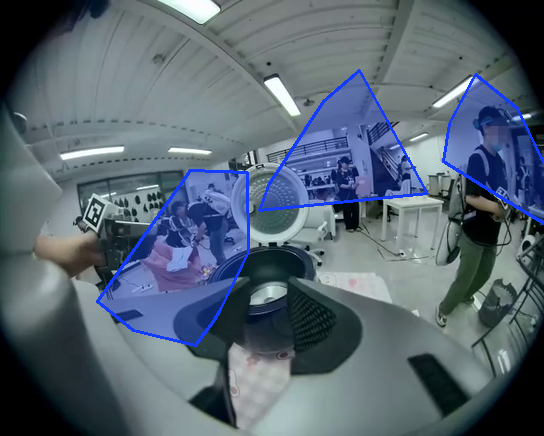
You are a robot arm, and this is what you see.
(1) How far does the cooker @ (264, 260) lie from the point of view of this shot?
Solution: 0.42 m
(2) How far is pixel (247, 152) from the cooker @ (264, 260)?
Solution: 4.61 m
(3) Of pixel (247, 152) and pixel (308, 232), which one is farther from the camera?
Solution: Pixel (247, 152)
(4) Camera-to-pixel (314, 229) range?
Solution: 1.93 m
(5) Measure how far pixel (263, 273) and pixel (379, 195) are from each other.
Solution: 3.83 m
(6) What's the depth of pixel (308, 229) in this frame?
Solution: 1.98 m
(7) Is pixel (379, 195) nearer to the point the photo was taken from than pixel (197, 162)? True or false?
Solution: True
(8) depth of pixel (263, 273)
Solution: 0.42 m
